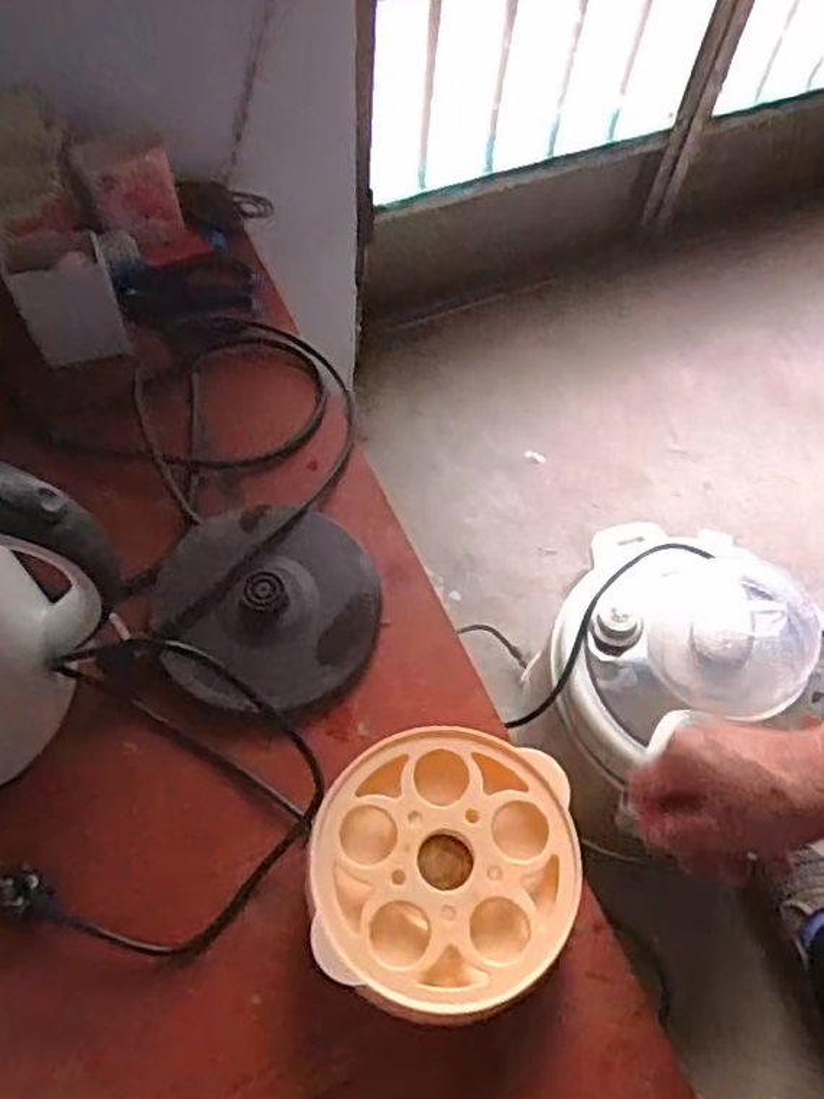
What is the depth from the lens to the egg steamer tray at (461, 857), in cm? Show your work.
Opposite edges: (444, 726), (444, 1024)
True span across the line of sight ~ 16.1 cm
Span in the image = 1024 - 726 = 298 px
Focal length ~ 830 px
Depth = focal length * true span / span in the image = 830 * 16.1 / 298 = 44.8 cm
